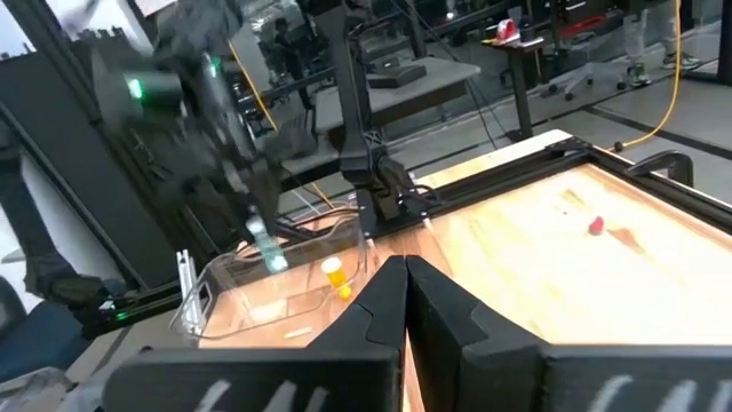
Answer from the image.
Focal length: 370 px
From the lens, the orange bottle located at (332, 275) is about 0.537 m away.
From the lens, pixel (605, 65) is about 3.351 m away.
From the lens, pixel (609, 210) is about 0.536 m away.
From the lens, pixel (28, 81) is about 2.383 m away.
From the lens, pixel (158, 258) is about 2.767 m away.
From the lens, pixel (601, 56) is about 3.411 m away.
